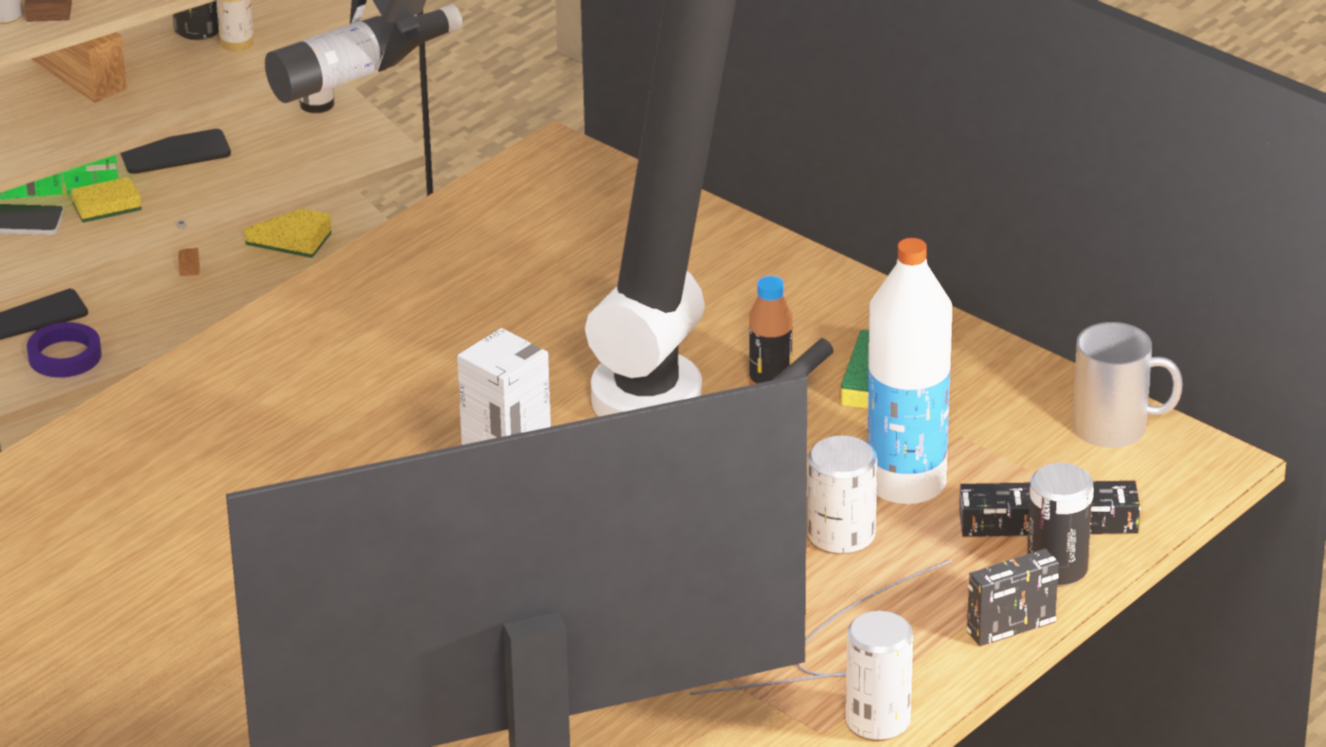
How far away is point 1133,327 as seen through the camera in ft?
15.163

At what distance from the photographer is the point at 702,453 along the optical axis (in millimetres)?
3910

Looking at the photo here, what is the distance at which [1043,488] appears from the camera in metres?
4.367

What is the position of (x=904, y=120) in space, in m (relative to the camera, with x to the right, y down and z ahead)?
(0.285, -0.297, 4.873)

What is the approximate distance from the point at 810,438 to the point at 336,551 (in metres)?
0.946

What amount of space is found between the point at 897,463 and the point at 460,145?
2455mm

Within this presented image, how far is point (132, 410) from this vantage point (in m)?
4.713

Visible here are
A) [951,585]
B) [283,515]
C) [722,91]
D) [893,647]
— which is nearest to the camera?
[283,515]

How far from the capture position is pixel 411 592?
3.890m

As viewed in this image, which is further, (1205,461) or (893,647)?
(1205,461)

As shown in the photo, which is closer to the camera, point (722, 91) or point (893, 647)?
point (893, 647)

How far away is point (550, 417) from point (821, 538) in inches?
15.45

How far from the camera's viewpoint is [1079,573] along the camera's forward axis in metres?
4.422

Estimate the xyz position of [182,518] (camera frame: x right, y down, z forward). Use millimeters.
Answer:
(-528, 159, 4549)

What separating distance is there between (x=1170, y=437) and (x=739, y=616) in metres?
0.798

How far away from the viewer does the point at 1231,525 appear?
15.777 feet

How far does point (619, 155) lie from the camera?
513.7 cm
